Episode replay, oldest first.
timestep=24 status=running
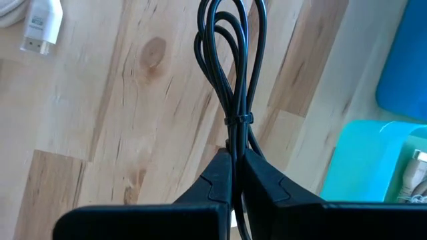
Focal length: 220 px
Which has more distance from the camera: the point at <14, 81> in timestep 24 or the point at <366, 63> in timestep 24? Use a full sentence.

For the point at <366, 63> in timestep 24 versus the point at <14, 81> in timestep 24, the deeper object is the point at <366, 63> in timestep 24.

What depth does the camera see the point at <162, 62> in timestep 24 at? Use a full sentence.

The distance between the lens and the point at <162, 62> in timestep 24 is 7.1 inches.

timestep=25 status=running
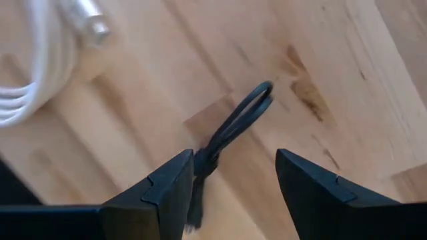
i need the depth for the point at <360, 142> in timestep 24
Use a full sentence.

Looking through the camera, the point at <360, 142> in timestep 24 is about 7.7 inches away.

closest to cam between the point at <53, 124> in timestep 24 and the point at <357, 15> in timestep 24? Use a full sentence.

The nearer to the camera, of the point at <53, 124> in timestep 24 and the point at <357, 15> in timestep 24, is the point at <53, 124> in timestep 24.

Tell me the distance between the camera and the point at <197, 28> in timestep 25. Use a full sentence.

The point at <197, 28> in timestep 25 sits 5.4 inches from the camera.

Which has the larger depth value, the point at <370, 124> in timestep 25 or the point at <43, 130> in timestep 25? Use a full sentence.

Of the two, the point at <370, 124> in timestep 25 and the point at <43, 130> in timestep 25, the farther is the point at <43, 130> in timestep 25.

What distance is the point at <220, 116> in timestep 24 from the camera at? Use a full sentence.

The point at <220, 116> in timestep 24 has a depth from the camera of 7.8 inches.

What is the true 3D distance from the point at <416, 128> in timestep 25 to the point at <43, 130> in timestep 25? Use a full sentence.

The point at <416, 128> in timestep 25 and the point at <43, 130> in timestep 25 sit about 11.3 inches from each other.

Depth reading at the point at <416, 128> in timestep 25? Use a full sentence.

The estimated depth of the point at <416, 128> in timestep 25 from the camera is 5.1 inches.

